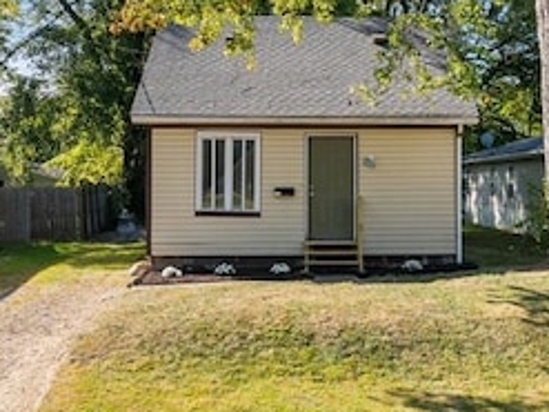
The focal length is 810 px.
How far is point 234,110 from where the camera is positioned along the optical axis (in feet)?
45.4

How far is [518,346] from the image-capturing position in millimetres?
8960

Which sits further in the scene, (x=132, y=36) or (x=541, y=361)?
(x=132, y=36)

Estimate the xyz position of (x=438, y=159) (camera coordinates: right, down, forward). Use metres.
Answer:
(2.94, -0.84, 14.23)

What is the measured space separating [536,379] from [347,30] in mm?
10899

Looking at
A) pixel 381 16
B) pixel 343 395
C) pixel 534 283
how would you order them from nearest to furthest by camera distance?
1. pixel 343 395
2. pixel 534 283
3. pixel 381 16

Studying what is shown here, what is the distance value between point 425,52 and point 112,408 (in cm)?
1113

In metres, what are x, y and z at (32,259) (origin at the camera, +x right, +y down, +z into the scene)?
(-5.54, 1.21, 18.80)

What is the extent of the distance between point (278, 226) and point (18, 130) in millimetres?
16668

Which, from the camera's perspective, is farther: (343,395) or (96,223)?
(96,223)

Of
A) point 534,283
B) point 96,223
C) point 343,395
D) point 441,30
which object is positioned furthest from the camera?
point 96,223

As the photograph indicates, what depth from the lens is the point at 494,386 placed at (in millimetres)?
8217

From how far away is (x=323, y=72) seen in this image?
50.9 ft

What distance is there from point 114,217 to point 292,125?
46.9 feet

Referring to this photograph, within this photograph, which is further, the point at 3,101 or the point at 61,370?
the point at 3,101

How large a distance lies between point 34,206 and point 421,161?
12724 millimetres

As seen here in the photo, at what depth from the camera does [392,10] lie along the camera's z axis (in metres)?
28.8

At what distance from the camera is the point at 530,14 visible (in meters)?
23.1

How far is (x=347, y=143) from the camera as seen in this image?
14.3m

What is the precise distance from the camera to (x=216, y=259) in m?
14.2

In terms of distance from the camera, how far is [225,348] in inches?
351

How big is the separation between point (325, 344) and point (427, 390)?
4.52ft

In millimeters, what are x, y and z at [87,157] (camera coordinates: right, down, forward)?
(-7018, -1870, 30673)
